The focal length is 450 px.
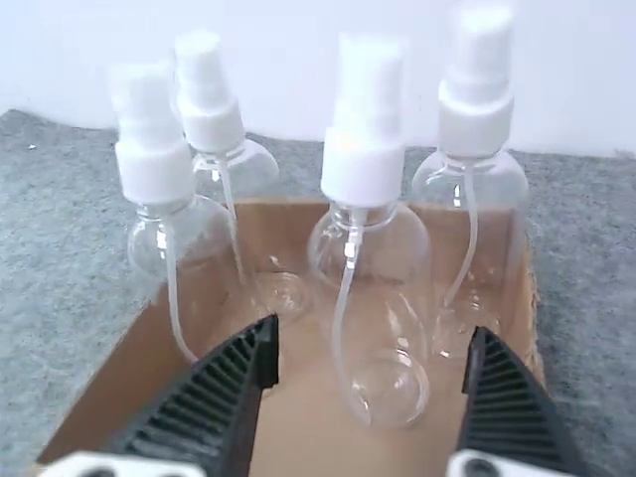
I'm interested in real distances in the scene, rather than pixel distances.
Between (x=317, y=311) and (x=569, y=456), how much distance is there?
17.2 centimetres

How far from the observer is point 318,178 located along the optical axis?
0.351 metres

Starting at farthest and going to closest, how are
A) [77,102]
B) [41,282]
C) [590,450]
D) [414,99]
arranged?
[77,102], [414,99], [41,282], [590,450]

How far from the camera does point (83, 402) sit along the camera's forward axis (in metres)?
0.164

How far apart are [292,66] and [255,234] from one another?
0.179m

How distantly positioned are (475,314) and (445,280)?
2.4 centimetres

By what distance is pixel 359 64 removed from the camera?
11.1 centimetres

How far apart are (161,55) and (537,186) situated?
1.104 ft

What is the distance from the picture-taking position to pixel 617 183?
11.45 inches

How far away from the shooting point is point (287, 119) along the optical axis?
0.400m

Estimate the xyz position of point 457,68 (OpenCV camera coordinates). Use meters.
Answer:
(0.036, -0.047, 0.123)

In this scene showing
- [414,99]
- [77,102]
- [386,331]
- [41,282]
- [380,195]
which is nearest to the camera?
[380,195]

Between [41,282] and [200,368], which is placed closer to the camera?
[200,368]

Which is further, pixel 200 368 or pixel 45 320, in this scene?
pixel 45 320

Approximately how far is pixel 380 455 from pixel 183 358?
10.3cm

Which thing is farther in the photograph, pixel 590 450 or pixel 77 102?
pixel 77 102

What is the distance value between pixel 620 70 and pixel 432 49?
0.119 m

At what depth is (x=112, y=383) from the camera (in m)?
0.177

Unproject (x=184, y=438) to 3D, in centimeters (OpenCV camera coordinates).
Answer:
(-2.4, 3.3, 7.6)

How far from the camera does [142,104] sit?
134 mm

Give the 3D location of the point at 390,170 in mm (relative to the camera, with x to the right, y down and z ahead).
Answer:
(17, -19, 120)

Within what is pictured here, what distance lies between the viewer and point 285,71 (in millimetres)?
370

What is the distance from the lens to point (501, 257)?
0.715 feet
